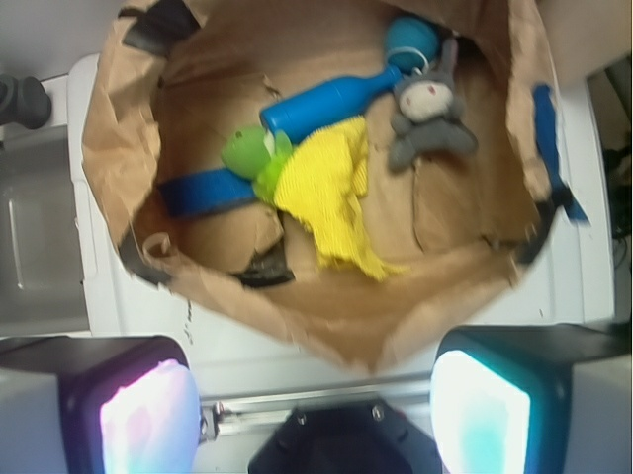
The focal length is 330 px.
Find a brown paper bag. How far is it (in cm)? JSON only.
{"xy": [163, 114], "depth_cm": 25.5}
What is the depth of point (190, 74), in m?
0.252
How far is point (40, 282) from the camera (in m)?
0.343
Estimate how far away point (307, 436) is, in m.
0.248
